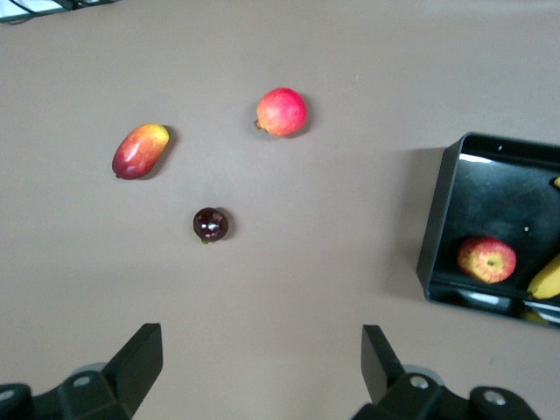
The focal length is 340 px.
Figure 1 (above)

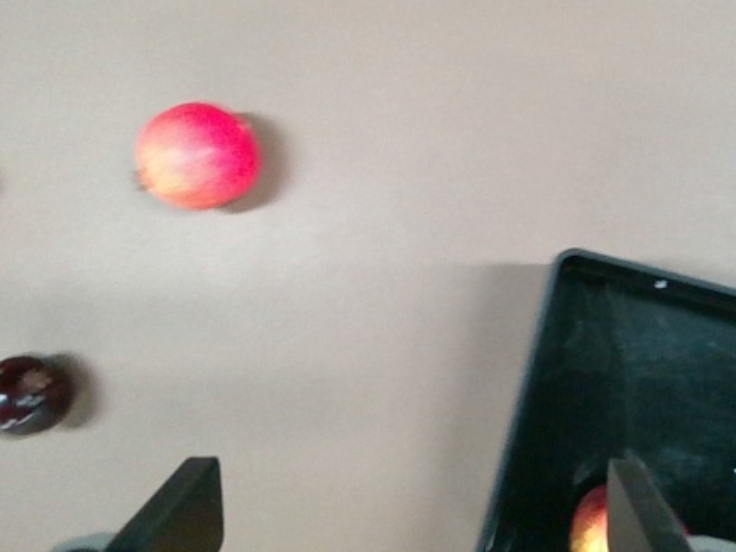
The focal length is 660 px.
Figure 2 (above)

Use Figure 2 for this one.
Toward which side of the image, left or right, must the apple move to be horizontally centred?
Right
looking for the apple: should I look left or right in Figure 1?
Right
